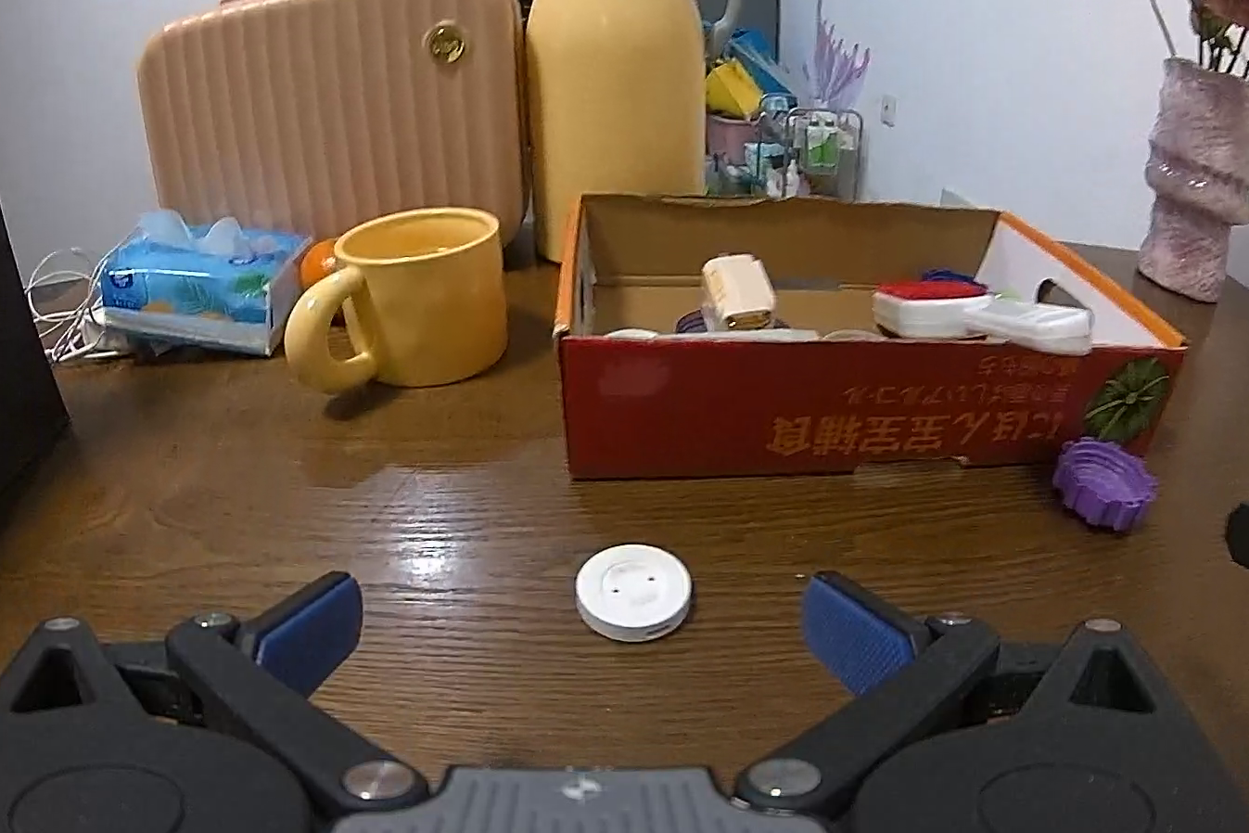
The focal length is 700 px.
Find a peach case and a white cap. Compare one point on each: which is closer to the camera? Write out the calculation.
Peach case: at (337, 100), depth ~ 44.2 cm
White cap: at (630, 590), depth ~ 23.7 cm
Comparison: 23.7 < 44.2
Closer to the camera: white cap
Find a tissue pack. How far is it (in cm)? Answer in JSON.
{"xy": [223, 301], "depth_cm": 39.3}
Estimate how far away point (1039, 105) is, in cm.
101.4
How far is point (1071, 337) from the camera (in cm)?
20.9
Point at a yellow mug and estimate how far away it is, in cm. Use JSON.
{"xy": [419, 280], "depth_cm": 34.5}
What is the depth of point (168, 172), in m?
0.455
